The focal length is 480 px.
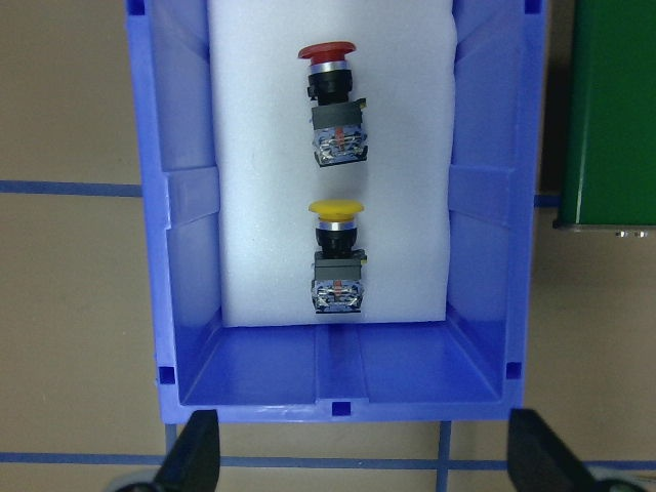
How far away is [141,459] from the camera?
1.385 ft

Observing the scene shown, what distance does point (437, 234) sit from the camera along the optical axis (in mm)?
358

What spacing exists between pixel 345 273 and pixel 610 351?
0.854ft

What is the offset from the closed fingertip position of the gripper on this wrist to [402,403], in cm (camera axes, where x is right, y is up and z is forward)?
(2.8, -3.0, 10.9)

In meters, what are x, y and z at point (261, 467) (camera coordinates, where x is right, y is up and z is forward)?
(-0.062, -0.198, 0.427)

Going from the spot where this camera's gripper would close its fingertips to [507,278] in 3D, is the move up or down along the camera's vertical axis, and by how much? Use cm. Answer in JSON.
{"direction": "up", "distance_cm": 4.1}

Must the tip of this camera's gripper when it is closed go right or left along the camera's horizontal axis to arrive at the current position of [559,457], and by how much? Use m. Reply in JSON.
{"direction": "right", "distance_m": 0.043}

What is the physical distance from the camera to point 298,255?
359 mm

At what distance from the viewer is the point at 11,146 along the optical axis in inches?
14.43

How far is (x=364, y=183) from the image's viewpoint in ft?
1.149

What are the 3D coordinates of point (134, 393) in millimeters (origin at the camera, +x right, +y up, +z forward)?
(-169, -125, 409)

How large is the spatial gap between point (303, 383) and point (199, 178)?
0.144 meters

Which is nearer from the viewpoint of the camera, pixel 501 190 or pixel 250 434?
pixel 501 190

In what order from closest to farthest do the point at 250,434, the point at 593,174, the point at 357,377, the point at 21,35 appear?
the point at 357,377 → the point at 593,174 → the point at 21,35 → the point at 250,434

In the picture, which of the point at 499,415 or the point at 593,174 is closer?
the point at 499,415

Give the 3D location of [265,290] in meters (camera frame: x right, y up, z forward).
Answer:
(-0.049, -0.032, 0.362)

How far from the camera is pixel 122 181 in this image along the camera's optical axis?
1.229ft

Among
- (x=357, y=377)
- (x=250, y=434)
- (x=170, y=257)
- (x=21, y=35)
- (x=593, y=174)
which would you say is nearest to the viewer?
(x=170, y=257)

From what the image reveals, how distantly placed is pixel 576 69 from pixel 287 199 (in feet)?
0.696

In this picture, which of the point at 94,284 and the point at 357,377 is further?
the point at 94,284

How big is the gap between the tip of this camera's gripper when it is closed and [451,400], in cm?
12.7

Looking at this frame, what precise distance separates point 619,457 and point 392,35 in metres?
0.422

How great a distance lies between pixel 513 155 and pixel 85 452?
1.388 feet

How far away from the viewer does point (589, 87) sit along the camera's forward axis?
307mm

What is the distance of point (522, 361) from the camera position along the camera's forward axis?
26.2cm

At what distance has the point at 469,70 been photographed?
30.8 cm

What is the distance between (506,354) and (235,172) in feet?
0.716
